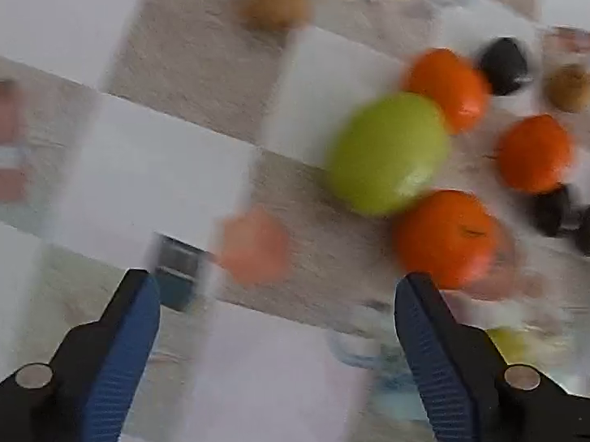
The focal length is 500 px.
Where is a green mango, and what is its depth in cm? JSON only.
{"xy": [388, 151], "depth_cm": 17.1}
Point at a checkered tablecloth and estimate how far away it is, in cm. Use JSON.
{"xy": [135, 160], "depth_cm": 18.2}
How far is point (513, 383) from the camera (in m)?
0.071
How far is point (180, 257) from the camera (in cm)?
17.8
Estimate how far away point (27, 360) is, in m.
0.155
